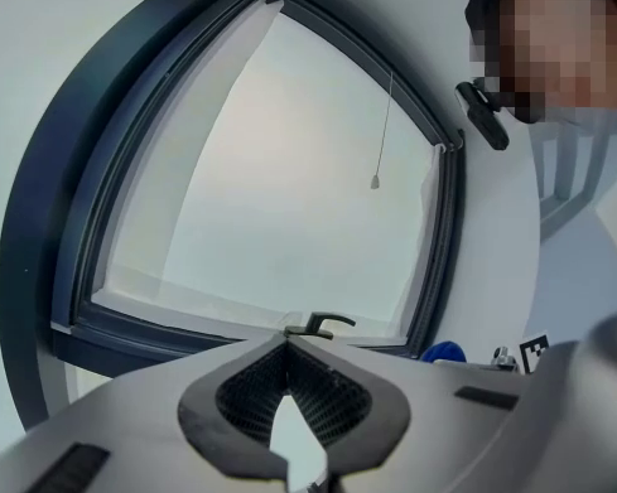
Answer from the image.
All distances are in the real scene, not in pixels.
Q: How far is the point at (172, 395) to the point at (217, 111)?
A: ~14.7 inches
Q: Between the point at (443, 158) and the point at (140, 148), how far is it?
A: ~34.4 inches
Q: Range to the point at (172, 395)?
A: ~1.9 inches
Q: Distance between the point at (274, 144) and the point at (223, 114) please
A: ~4.2 inches
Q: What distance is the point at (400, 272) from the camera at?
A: ~21.8 inches
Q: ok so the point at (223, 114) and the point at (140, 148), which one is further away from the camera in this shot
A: the point at (223, 114)
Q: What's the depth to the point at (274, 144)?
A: ~12.7 inches
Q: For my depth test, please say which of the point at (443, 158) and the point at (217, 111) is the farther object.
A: the point at (443, 158)
